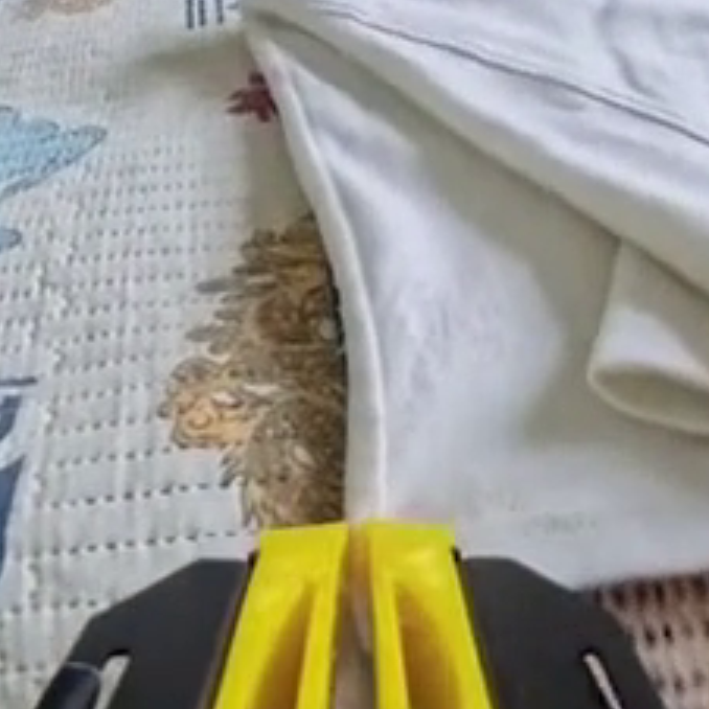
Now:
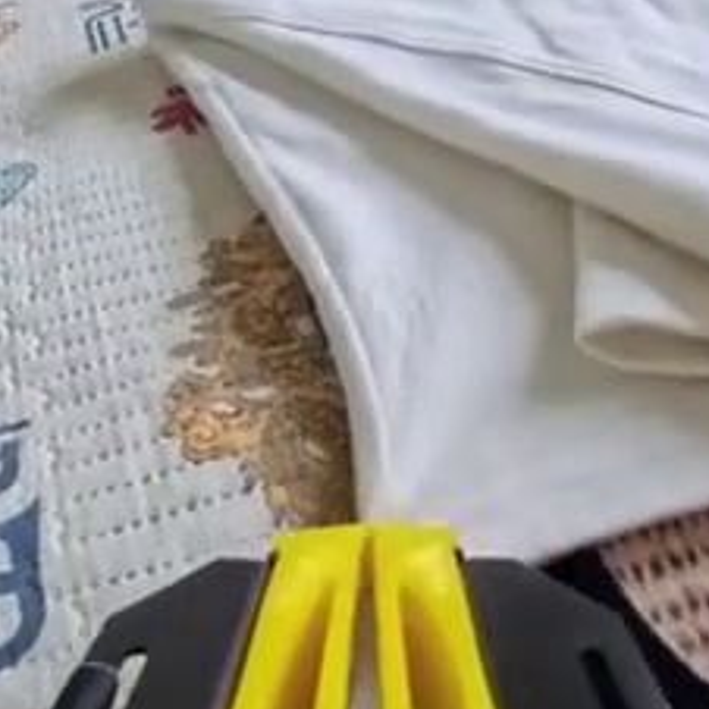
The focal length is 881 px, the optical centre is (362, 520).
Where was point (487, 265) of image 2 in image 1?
[519, 290]
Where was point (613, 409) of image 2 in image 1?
[614, 456]
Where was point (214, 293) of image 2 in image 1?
[247, 282]
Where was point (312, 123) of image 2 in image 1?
[377, 125]
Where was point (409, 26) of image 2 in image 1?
[494, 42]
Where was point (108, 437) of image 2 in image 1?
[106, 407]
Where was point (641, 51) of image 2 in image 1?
out of view
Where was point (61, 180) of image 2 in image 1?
[126, 148]
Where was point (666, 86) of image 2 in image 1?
out of view
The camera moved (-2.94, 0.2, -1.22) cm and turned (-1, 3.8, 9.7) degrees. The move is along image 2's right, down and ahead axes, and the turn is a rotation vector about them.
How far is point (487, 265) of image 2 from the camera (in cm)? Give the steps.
Same point in image 1: (519, 290)
Lens distortion: too large to triangulate
Depth by eye ≈ 35.9 cm
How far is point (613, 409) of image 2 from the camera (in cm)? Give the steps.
Same point in image 1: (614, 456)
Lens distortion: small
With the camera's turn undone = (614, 456) rotated by (1, -3.8, -9.7) degrees = (537, 406)
Parallax in x = 537 - 613 = -76 px
Pixels from centre = 537 - 362 = 175 px
Depth = (focal length * move right - pixels from centre * move ahead) / parallax = (881 * (-2.94) - 175 * (-1.22)) / (-76) = (-2590.14 - (-213.5)) / (-76) = -2376.64 / (-76) = 31.3 cm
